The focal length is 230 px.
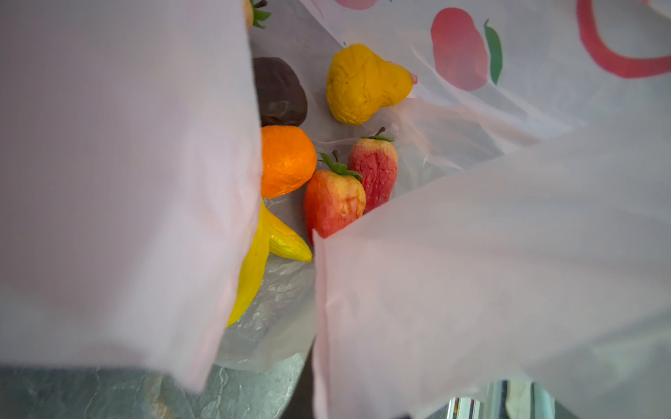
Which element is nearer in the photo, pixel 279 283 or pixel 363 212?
pixel 279 283

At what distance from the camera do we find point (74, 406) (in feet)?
0.428

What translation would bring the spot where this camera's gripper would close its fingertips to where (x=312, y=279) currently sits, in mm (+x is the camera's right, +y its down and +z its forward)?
(-23, 10, 116)

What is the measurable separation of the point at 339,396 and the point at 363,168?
178 mm

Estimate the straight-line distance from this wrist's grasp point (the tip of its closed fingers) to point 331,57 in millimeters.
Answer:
275

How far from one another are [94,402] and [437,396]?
18.7 cm

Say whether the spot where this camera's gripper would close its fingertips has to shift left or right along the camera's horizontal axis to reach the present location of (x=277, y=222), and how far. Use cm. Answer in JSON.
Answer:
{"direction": "left", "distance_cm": 4.6}

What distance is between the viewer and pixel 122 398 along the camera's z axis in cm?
14.0

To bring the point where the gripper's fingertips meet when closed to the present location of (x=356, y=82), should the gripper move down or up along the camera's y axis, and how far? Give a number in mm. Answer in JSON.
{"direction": "up", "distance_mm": 154}

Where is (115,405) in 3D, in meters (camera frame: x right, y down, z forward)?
(-0.131, 0.109, 0.138)

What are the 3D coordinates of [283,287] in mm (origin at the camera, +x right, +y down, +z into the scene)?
(-46, 63, 196)

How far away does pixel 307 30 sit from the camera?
0.259 metres

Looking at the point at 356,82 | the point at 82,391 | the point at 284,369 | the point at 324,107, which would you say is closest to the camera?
the point at 82,391

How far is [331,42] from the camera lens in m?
0.275

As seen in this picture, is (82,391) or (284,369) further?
(284,369)

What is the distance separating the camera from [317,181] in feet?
0.614

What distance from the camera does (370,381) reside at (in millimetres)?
66

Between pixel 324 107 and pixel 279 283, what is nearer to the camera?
pixel 279 283

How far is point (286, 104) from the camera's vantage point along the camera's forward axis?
17.4 cm

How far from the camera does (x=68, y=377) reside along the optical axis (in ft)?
0.430

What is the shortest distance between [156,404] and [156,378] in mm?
14

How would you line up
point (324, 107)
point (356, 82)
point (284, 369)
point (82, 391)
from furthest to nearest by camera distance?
point (324, 107) → point (356, 82) → point (284, 369) → point (82, 391)

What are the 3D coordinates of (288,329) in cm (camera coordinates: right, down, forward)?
(-4.1, 9.4, 19.3)

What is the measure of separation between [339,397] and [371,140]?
19.9 centimetres

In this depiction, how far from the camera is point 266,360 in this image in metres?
0.182
